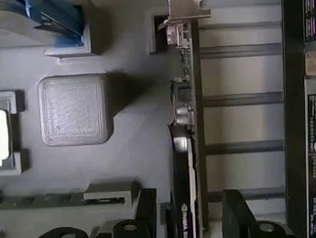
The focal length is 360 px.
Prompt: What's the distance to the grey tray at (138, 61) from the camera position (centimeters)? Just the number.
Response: 28.3

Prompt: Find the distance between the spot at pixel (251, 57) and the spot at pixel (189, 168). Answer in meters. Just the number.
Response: 0.120

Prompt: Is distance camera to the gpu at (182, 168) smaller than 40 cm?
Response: Yes.

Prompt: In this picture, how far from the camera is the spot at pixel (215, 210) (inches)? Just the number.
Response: 12.0

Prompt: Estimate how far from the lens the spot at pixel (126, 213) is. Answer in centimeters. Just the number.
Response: 29.5

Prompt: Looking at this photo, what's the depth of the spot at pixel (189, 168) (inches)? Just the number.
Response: 8.5

